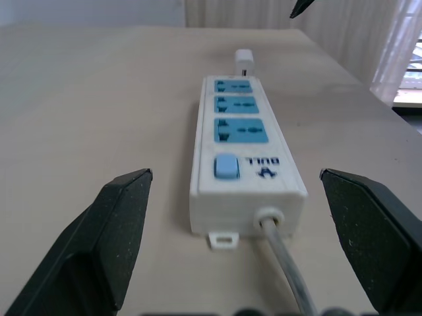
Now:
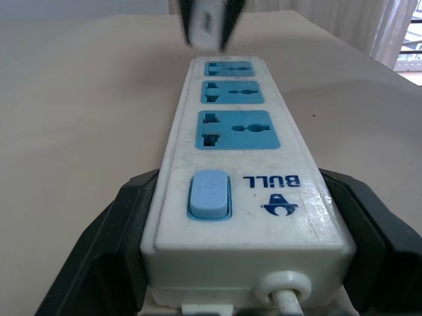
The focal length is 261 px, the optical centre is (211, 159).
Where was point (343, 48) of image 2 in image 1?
[335, 67]
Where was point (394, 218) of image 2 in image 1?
on the gripper
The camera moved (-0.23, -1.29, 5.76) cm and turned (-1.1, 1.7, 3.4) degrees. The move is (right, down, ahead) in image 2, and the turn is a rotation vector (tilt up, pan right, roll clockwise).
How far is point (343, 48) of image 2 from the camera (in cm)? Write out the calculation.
Same point in image 1: (335, 67)
Lens distortion: small
With the camera's turn undone = (335, 67) rotated by (1.1, -1.7, -3.4) degrees = (321, 56)
Shift in x = 321 − 343 = -22 px
Pixels from centre = 321 − 211 = 110 px
Depth = (focal length × move right − pixels from centre × move ahead) ÷ shift = (261 × (-0.23) − 110 × 5.76) ÷ (-22) = (-60.03 − 633.6) ÷ (-22) = -693.63 ÷ (-22) = 31.5 cm
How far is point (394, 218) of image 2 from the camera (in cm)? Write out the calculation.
Same point in image 1: it moves with the camera, so can't triangulate
Depth by eye ≈ 6.4 cm
